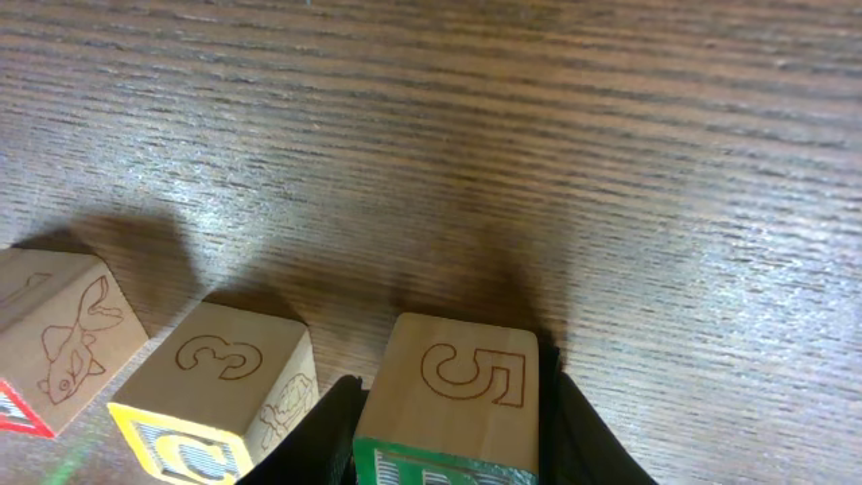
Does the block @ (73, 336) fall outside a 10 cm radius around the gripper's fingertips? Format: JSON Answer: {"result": false}
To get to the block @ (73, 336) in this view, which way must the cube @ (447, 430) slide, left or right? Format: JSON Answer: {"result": "left"}
